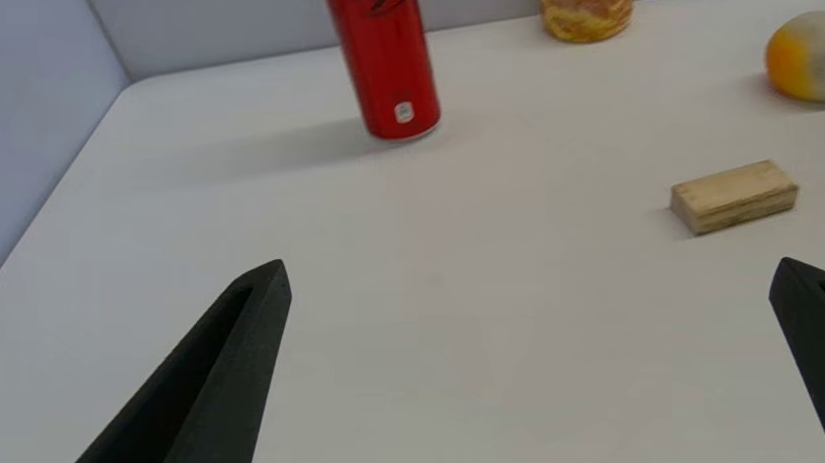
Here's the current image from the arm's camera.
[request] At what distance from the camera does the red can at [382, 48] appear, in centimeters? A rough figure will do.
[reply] Approx. 41 cm
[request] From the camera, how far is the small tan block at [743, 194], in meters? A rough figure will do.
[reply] Approx. 0.35 m
